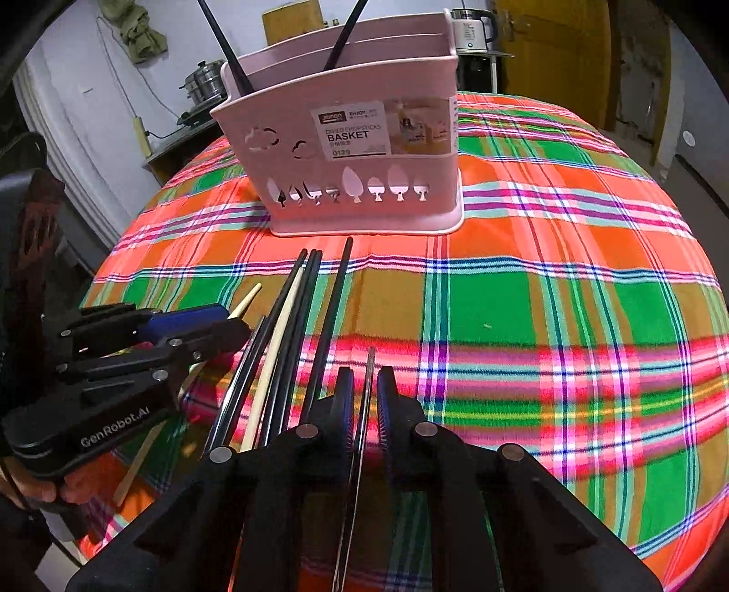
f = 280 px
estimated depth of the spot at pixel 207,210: 257 mm
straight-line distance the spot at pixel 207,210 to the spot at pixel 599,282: 348 mm
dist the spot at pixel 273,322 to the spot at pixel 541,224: 183 mm
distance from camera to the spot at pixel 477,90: 1104 mm
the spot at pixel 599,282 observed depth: 121 mm
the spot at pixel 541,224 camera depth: 154 mm
